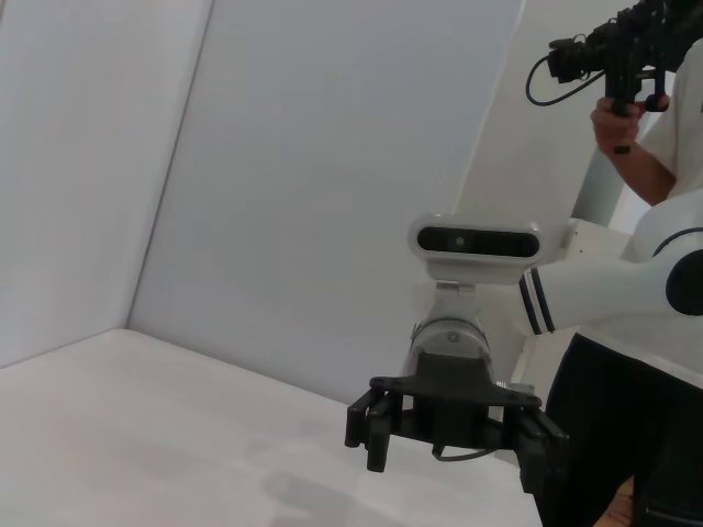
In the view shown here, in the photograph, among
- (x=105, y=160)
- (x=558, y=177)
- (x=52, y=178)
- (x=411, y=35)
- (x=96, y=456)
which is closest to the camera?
(x=96, y=456)

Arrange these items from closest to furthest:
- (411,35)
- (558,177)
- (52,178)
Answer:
(52,178) < (411,35) < (558,177)

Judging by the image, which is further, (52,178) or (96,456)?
(52,178)

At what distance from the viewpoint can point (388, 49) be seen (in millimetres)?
878

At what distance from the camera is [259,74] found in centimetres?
90.5

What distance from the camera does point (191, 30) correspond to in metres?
0.87

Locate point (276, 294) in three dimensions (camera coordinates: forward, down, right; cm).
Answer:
(93.0, 3.9, -9.5)

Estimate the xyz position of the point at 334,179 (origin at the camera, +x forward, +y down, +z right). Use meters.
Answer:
(0.904, -0.118, -0.013)

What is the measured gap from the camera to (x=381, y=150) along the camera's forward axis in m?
0.89

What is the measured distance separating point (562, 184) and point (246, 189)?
1169mm

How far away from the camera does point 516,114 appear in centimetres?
180.5

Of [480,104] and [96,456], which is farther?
[480,104]

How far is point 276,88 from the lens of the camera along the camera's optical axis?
0.90 m

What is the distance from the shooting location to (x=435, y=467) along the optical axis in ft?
2.61

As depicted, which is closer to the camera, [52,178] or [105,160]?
[52,178]

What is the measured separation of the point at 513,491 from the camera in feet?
2.60

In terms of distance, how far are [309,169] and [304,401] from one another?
0.31 meters

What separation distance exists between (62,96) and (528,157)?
1.40 m

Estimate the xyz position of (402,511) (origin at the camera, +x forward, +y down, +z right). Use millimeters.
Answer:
(658, 239, 57)

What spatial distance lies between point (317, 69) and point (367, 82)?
6.9 centimetres

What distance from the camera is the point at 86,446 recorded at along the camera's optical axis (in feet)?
1.97

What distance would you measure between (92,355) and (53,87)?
1.090 ft

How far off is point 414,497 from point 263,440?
6.71 inches
